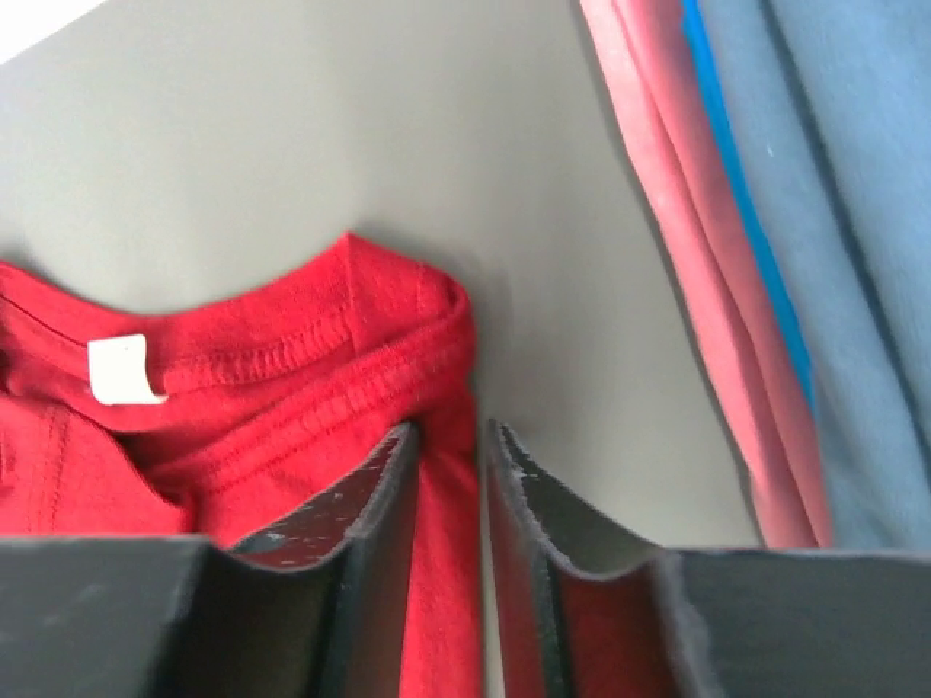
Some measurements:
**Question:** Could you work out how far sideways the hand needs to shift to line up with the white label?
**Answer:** 9.9 centimeters left

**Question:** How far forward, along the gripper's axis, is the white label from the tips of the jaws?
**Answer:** 2.6 centimeters

